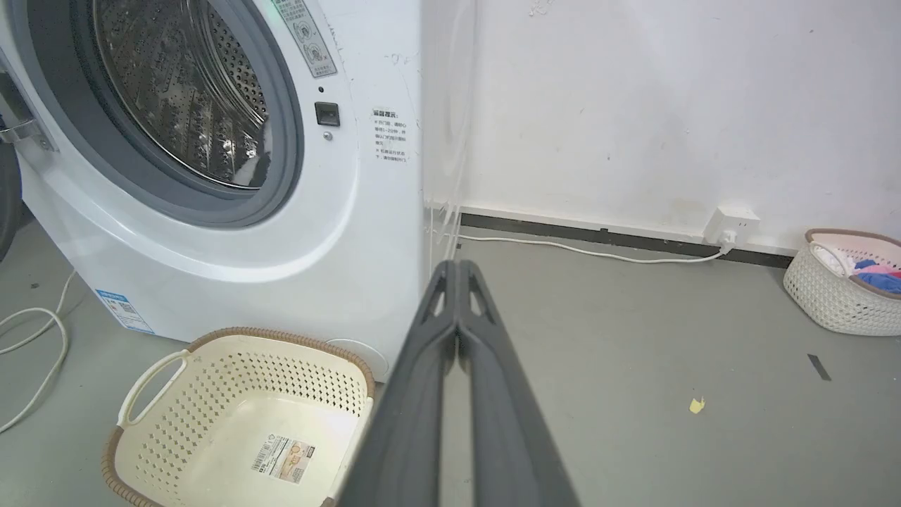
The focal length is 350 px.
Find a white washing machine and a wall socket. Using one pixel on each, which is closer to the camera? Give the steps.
White washing machine: pixel (239, 129), depth ≈ 58.8 cm
Wall socket: pixel (736, 219), depth ≈ 82.5 cm
Comparison: 58.8 < 82.5
Closer: white washing machine
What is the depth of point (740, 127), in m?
0.73
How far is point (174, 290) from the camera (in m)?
0.53
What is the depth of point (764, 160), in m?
0.76
